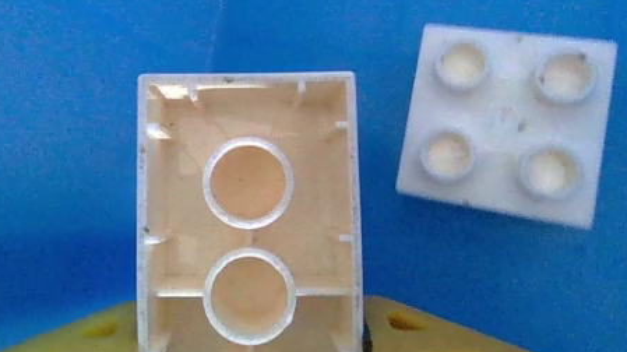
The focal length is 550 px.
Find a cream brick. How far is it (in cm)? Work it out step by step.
Pixel: (246, 192)
Edges: (139, 268), (361, 263)
Size in the image = √((361 - 139)² + (268 - 263)²) = 222 px
Real size ≈ 3.1 cm
Distance from the camera = focal length × real size / size in the image = 550 × 3.1 / 222 = 7.7 cm
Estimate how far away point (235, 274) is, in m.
0.080
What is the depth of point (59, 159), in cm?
9.2
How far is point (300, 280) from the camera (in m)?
0.077
